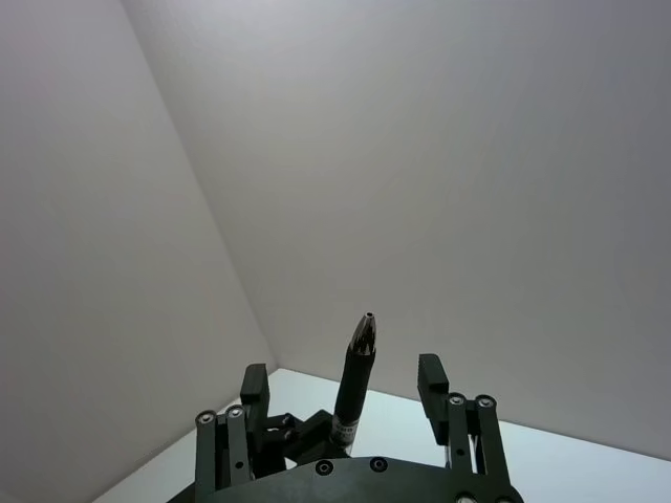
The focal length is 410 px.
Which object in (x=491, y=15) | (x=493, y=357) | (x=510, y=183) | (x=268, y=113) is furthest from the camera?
(x=268, y=113)

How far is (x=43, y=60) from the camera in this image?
0.695m

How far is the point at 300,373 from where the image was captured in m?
0.886

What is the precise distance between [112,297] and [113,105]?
357 millimetres

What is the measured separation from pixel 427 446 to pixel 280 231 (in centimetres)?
41.8

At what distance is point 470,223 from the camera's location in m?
0.474

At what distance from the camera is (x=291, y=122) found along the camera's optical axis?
60.2 centimetres

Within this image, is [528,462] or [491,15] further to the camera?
[528,462]

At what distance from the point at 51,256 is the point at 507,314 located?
28.41 inches

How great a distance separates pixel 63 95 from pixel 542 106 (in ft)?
2.478

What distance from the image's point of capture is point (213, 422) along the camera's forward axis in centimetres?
13.8

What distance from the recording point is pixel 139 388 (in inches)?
30.83

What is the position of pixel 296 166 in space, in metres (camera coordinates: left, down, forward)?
(0.058, -0.132, 0.637)

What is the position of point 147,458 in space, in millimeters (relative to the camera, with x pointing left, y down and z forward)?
(360, 400, 792)

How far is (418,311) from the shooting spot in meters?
0.591

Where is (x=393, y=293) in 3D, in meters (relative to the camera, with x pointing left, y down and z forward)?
(-0.089, 0.062, 0.611)

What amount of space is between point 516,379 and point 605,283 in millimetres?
185

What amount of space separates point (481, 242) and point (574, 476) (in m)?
0.284

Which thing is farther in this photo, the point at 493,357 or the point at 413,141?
the point at 493,357

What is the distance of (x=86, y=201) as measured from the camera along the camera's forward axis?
2.402ft

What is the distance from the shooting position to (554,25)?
34.3 cm

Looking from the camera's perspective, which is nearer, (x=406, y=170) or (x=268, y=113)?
(x=406, y=170)

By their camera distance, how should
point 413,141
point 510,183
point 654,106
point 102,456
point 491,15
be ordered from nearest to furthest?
point 654,106, point 491,15, point 510,183, point 413,141, point 102,456
